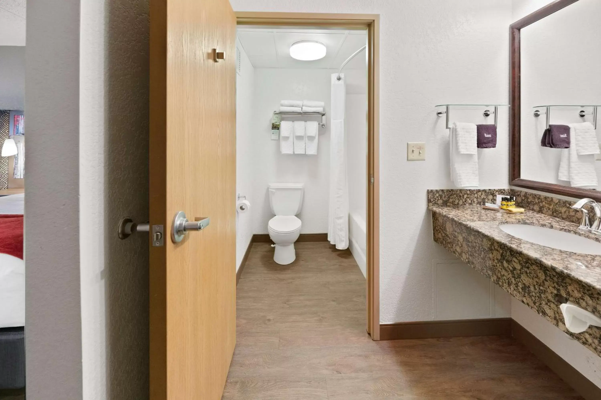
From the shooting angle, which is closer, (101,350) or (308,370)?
(101,350)

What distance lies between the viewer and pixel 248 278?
2.66 m

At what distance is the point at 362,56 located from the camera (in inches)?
123

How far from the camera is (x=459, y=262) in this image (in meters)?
1.79

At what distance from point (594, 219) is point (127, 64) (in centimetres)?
183

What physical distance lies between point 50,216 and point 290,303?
5.94ft

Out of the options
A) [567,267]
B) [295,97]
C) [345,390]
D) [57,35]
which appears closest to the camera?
[57,35]

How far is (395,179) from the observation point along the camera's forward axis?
5.74 feet

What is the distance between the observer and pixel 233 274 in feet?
5.10

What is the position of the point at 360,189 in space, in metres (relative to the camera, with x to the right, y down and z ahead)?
(0.76, -0.13, 3.75)

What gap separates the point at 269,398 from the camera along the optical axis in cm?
134

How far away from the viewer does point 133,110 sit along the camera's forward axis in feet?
2.64

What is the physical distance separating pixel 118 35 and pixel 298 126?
2.82 m

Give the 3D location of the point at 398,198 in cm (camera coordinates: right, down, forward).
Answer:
(58, -1, 176)

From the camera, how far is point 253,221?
12.1 ft

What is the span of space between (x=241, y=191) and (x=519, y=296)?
225cm

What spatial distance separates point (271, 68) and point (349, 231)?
85.8 inches

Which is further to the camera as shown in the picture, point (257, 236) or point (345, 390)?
point (257, 236)

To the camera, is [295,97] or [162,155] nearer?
[162,155]

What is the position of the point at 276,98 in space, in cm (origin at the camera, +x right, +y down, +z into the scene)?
(-30, -125, 364)

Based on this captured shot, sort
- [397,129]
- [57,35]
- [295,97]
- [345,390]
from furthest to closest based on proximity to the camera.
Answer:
[295,97]
[397,129]
[345,390]
[57,35]

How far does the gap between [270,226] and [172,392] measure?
2.24 meters

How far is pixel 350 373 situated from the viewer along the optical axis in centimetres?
149
